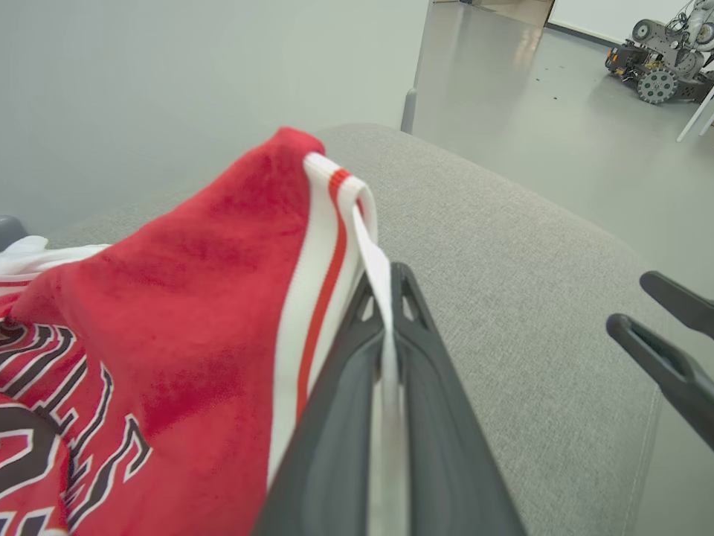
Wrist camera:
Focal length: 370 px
How far back from the lens is pixel x=436, y=211? Reply in plain English.
15.8 inches.
At what distance from the camera does pixel x=573, y=25 appear? Reply in plain English.
It's 131.1 inches away.
Is pixel x=577, y=23 less than 85 inches out from the lens? Return a boolean.
False
